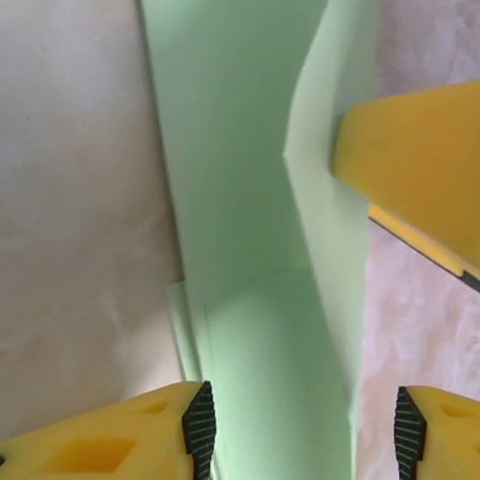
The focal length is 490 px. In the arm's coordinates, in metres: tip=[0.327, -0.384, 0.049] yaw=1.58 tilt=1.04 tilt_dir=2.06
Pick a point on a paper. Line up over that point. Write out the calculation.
Paper: at (261, 14)
Where the gripper would land: (189, 375)
Gap right in the image ~ 0.023 m
Gap up in the image ~ 0.088 m
Image right, in the arm's axes = (cos(yaw), sin(yaw)) = (cos(1.58), sin(1.58)) = (-0.009, 1.000)
Image up, in the arm's axes = (-sin(yaw), cos(yaw)) = (-1.000, -0.009)
Move = gap right * image right + gap up * image up = 0.023 * (-0.009, 1.000) + 0.088 * (-1.000, -0.009) = (-0.088, 0.022) m
Goal = tip + move = (0.327, -0.384) + (-0.088, 0.022) = (0.239, -0.362) m
Distance to move = sqrt((-0.088)**2 + 0.022**2) = 0.091 m
Lined up already (within 0.02 m)? 0.091 >= 0.02, so no
